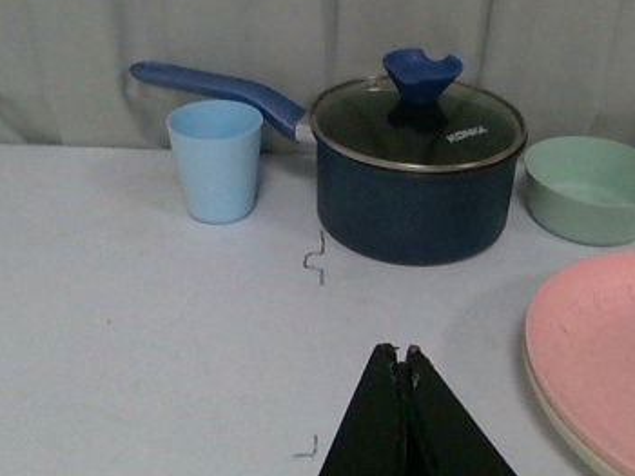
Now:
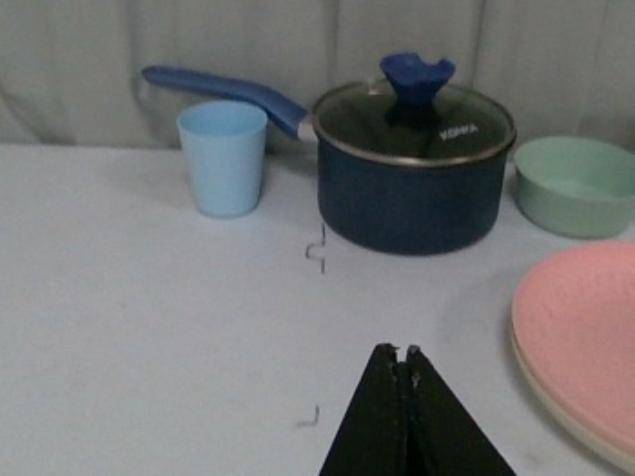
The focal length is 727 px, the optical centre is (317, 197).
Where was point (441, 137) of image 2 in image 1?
[448, 139]
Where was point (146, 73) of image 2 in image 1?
[134, 70]
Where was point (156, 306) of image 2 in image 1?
[144, 322]
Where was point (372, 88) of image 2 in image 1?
[374, 85]
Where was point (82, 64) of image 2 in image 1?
[67, 61]
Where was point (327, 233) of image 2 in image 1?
[326, 241]
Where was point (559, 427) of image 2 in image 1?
[578, 459]
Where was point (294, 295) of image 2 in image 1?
[291, 309]
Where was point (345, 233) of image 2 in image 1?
[345, 241]
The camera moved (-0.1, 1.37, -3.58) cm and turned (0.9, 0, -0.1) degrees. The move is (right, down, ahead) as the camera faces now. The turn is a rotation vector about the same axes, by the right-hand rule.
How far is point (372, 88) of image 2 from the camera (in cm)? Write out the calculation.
Same point in image 1: (374, 85)
Lens distortion: small
Without the rotation = (374, 85) rotated by (-0.9, 0, 0.1) degrees = (374, 97)
Disparity in y = 97 - 88 = 9 px, too small to triangulate
Depth ≈ 65.4 cm
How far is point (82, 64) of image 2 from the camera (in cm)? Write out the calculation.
Same point in image 1: (67, 61)
Lens distortion: small
Without the rotation = (67, 61) rotated by (-0.9, 0, 0.1) degrees = (68, 72)
Disparity in x = 68 - 82 = -14 px
Pixels from centre = 68 - 317 = -249 px
Depth = (focal length * move right - pixels from centre * move ahead) / disparity = (727 * (-0.1) - (-249) * (-3.58)) / (-14) = (-72.7 - 891.42) / (-14) = -964.12 / (-14) = 68.9 cm
